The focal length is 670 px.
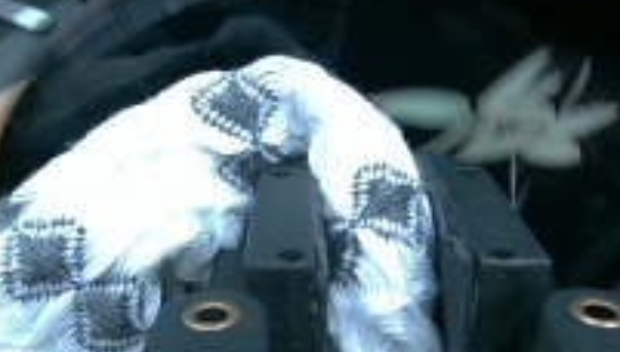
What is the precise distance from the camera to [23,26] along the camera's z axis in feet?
6.049

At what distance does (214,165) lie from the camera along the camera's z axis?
0.101 metres

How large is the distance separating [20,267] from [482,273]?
62 millimetres

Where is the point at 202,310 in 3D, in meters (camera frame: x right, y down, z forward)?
(-0.012, 0.015, 0.074)

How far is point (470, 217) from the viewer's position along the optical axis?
0.090 m

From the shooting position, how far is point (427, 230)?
0.096 metres

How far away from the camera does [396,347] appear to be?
0.287ft

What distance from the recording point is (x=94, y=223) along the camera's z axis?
0.093 m

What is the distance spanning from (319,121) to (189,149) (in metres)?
0.020

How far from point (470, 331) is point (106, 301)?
0.048m

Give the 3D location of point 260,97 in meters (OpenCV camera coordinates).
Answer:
(-0.008, -0.012, 0.104)

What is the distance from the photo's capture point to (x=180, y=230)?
9.4 cm

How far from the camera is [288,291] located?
77mm

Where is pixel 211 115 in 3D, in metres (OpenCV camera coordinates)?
(-0.015, -0.009, 0.103)

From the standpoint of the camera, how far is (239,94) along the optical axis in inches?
4.12

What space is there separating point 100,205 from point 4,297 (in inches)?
0.70
